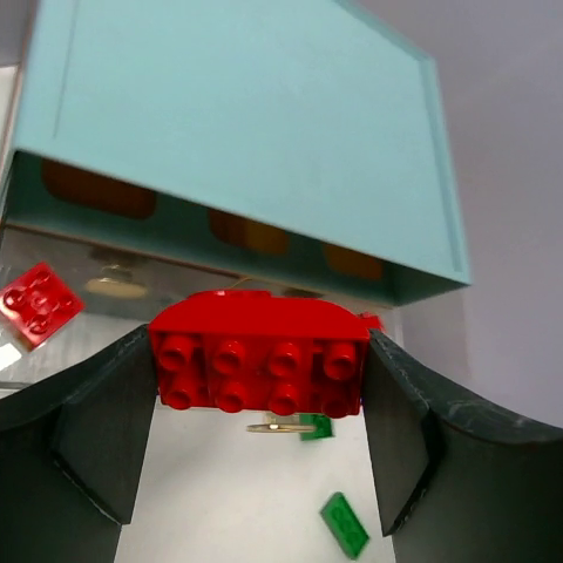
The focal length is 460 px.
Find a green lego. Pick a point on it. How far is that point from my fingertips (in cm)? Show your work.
Where the fingertips would meet: at (259, 337), depth ≈ 14.9 cm
Green lego: at (338, 515), depth ≈ 49.9 cm
Ahead = object depth - fingertip depth = 49.9 - 14.9 = 35.0 cm
Right of the fingertips ≈ 7.3 cm
Down from the fingertips ≈ 23.3 cm
Total distance = √(ahead² + right² + down²) = √(35.0² + 7.3² + 23.3²) = 42.7 cm
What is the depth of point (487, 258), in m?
0.573
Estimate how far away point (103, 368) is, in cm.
10.4
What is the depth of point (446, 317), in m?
0.645
